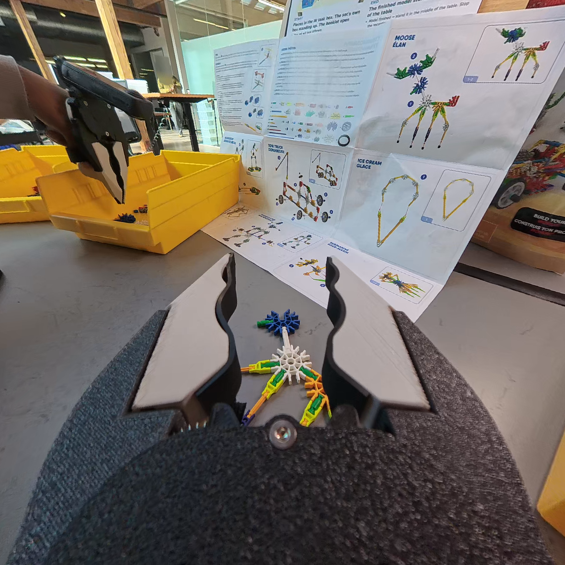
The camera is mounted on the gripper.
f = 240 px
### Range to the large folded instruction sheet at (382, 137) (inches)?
The camera is 13.0in from the large folded instruction sheet at (382, 137).

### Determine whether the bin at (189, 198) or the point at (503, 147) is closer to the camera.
The point at (503, 147) is in front.

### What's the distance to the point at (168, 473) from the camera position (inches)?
The point at (168, 473) sits about 1.8in away.

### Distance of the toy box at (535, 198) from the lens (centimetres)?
It's 31.8cm away.

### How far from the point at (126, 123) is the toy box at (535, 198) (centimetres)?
The distance is about 397.9cm.

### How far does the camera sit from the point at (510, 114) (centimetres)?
Approximately 25.7cm.

